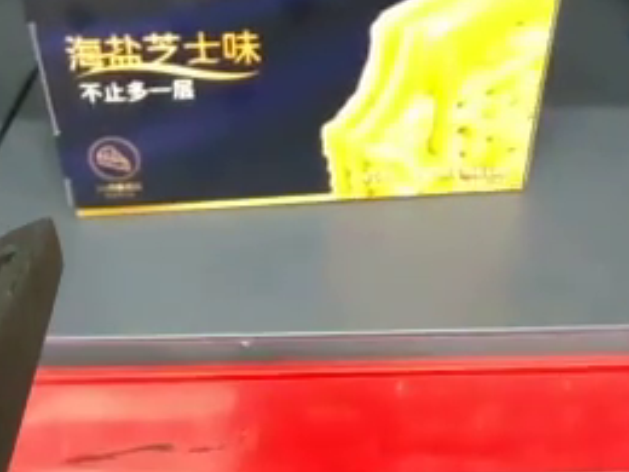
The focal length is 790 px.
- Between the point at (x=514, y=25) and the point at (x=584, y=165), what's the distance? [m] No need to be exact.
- About 0.07 meters.
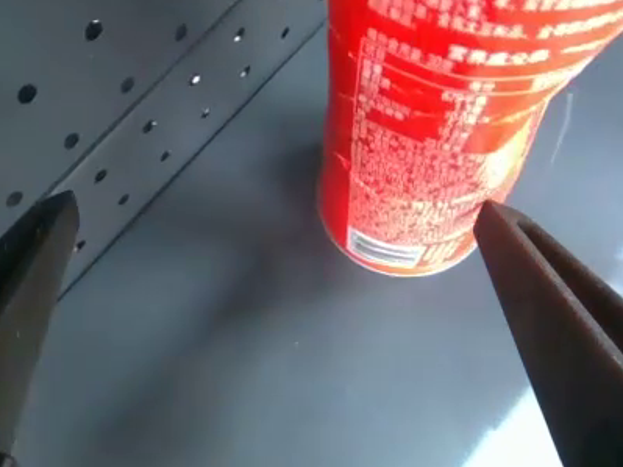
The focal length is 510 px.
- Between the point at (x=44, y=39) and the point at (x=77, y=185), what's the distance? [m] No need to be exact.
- About 0.06 meters.
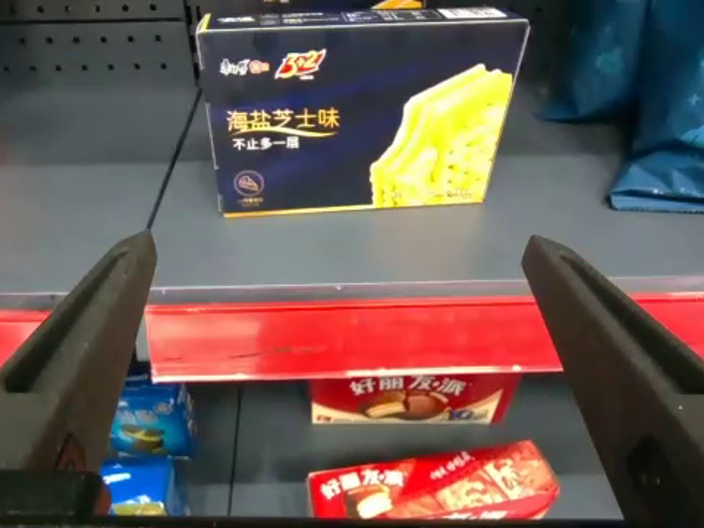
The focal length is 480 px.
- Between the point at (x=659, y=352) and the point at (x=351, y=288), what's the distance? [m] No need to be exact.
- About 0.16 meters.
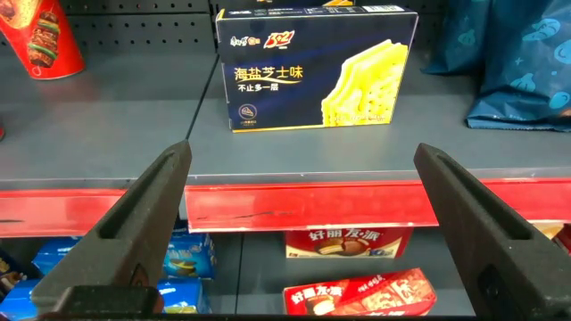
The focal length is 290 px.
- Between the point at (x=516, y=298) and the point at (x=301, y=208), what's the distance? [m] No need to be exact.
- About 0.17 meters.
